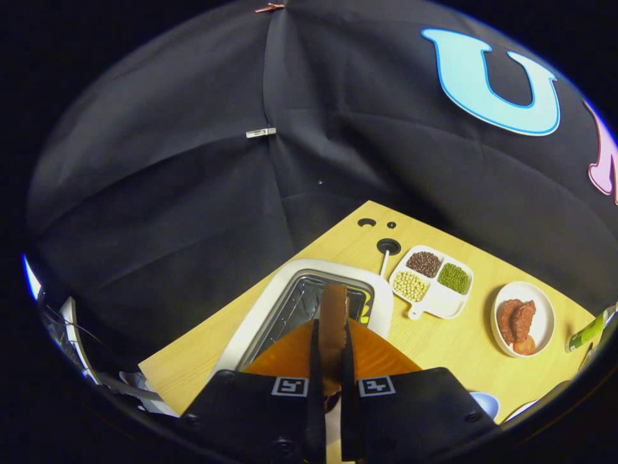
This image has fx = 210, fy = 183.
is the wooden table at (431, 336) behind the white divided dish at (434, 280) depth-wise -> nope
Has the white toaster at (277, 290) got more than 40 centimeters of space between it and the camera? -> nope
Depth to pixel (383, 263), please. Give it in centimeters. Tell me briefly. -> Measured from the camera, pixel (383, 263) is 39.3 centimeters away.
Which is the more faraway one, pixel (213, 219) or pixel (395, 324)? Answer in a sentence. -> Comparing how far pixel (213, 219) and pixel (395, 324) are from the camera, the farther is pixel (213, 219).
